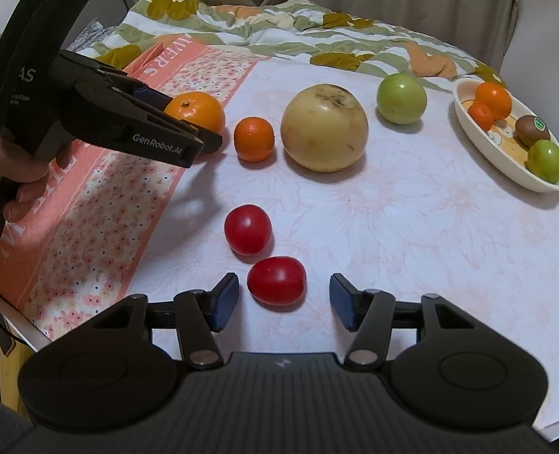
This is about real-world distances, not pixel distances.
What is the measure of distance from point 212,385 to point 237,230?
0.406 ft

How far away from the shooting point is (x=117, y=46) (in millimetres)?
736

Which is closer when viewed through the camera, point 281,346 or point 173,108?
point 281,346

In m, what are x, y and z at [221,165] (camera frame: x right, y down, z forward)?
(-0.050, -0.053, 0.226)

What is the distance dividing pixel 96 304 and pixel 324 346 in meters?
0.163

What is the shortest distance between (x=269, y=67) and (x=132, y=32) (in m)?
0.909

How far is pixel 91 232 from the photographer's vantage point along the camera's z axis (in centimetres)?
19.4

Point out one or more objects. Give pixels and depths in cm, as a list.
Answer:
- dish [497, 166]: 20.9 cm
- red tomato [277, 286]: 15.0 cm

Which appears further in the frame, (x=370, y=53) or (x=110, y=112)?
(x=370, y=53)

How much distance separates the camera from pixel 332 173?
0.717 ft

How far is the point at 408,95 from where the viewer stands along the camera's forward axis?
0.220 metres

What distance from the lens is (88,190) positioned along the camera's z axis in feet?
0.714

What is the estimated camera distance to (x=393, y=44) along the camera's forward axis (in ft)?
2.314

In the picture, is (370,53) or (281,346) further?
(370,53)

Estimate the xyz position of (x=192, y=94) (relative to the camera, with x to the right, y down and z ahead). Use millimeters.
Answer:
(-76, -114, 208)

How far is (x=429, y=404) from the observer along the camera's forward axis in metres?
0.039

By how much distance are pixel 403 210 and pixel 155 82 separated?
1.151 ft

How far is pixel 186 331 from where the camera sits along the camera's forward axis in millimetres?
71
